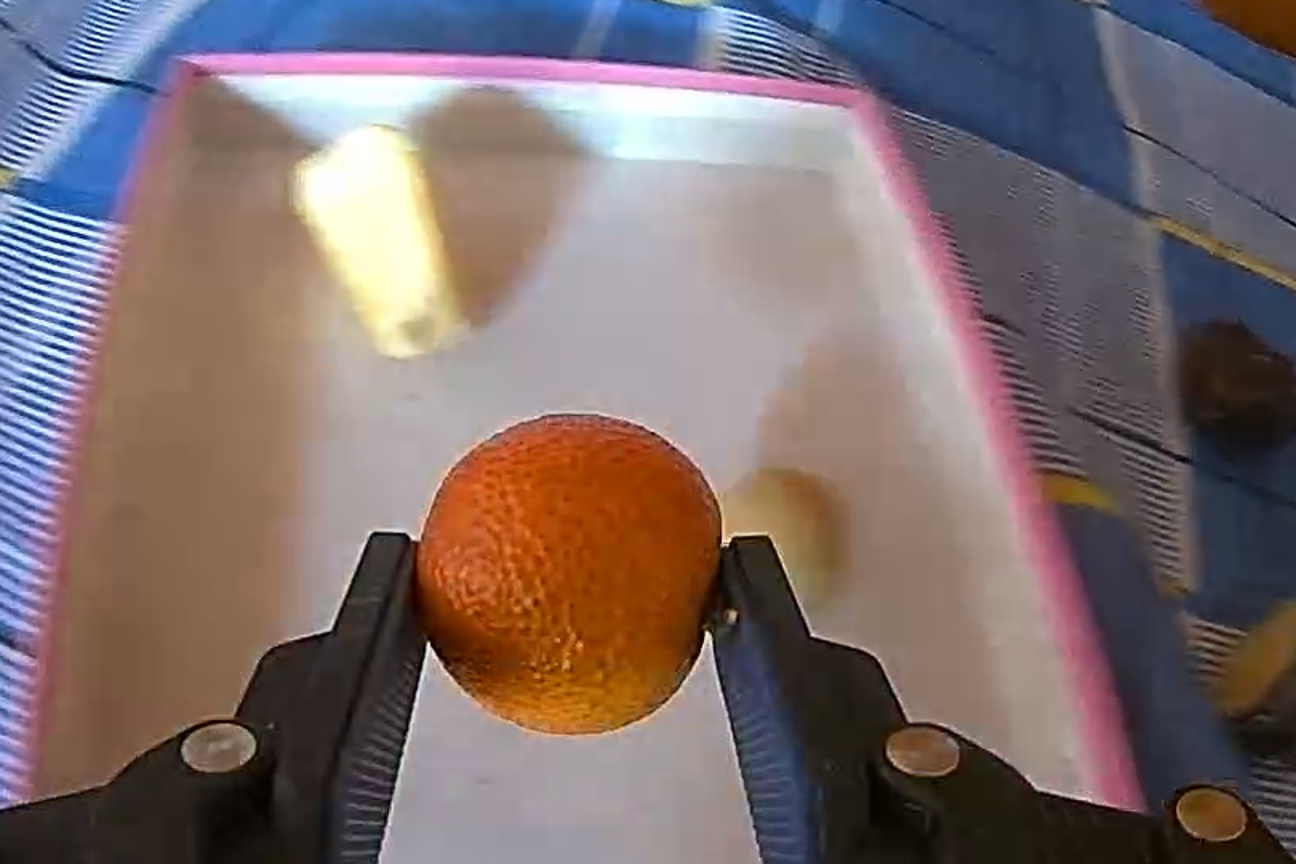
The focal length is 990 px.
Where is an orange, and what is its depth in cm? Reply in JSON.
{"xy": [568, 541], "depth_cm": 10.3}
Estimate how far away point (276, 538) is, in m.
0.187
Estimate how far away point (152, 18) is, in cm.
29.4
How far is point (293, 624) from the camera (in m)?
0.176
